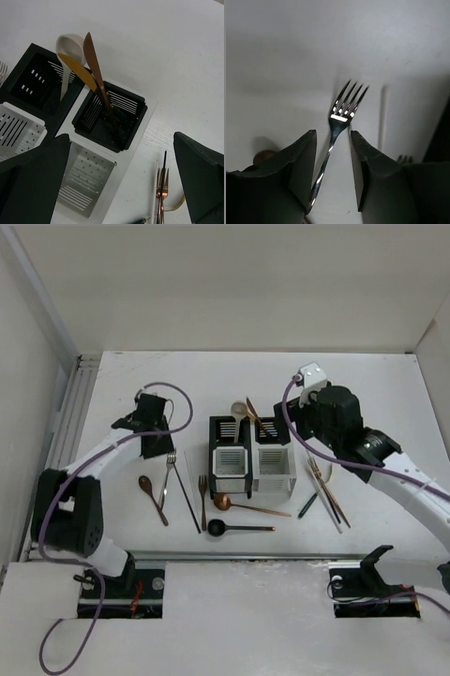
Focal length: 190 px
L/R offset to the caddy at x=136, y=124 = 1.7 cm right.
the caddy at x=136, y=124 distance along gripper axis = 6.9 cm.
